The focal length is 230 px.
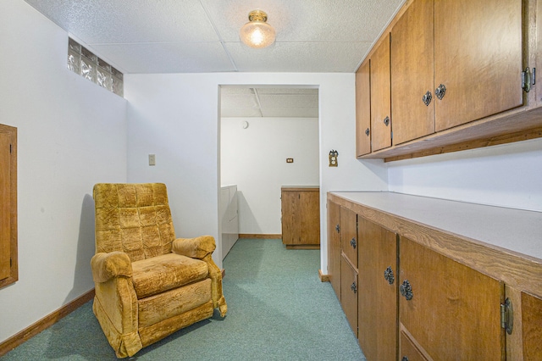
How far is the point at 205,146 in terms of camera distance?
2.47 meters

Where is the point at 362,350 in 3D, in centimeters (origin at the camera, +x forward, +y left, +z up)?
(139, -55, -102)

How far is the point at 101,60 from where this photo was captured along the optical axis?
224 centimetres

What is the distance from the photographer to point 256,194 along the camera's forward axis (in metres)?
4.25

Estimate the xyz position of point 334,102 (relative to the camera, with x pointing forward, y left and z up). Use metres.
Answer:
(2.47, -0.67, 0.84)

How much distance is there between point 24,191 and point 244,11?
74.8 inches

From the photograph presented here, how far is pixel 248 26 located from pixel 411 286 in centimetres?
175

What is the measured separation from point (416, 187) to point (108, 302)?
2.42 m

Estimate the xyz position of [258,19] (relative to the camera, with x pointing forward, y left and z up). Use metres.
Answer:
(1.60, 0.08, 1.11)

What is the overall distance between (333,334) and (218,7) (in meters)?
2.34

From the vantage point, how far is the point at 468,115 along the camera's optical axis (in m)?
1.01

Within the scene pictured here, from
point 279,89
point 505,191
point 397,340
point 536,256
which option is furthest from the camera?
point 279,89

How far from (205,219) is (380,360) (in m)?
1.89

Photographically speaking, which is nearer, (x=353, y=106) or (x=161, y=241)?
(x=161, y=241)

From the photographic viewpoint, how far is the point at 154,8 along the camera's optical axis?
154 centimetres

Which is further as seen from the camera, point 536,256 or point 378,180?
point 378,180

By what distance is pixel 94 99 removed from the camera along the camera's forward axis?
211cm

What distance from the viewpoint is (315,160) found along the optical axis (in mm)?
4242

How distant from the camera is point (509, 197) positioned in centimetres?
116

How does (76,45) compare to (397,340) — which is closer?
(397,340)

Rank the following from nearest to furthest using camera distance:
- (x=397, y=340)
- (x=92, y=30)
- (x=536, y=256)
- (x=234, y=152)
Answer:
1. (x=536, y=256)
2. (x=397, y=340)
3. (x=92, y=30)
4. (x=234, y=152)

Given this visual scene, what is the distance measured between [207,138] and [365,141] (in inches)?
63.2

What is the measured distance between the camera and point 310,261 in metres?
2.99
